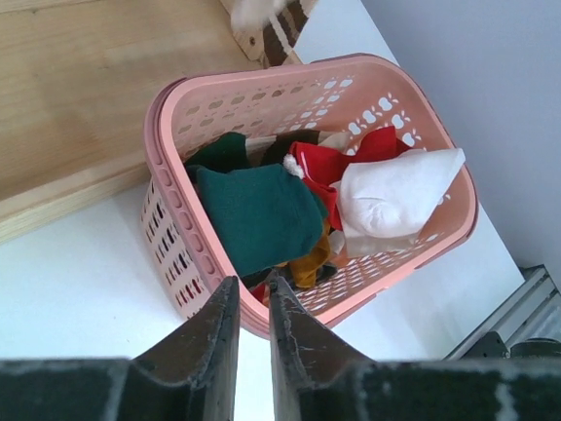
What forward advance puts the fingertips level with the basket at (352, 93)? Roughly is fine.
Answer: 12 inches
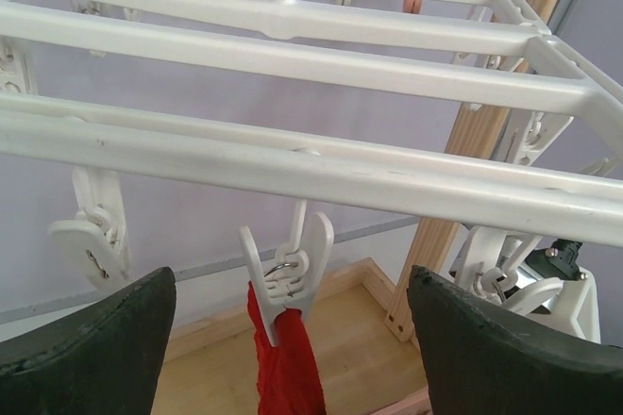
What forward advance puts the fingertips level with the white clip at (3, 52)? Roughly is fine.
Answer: 5 inches
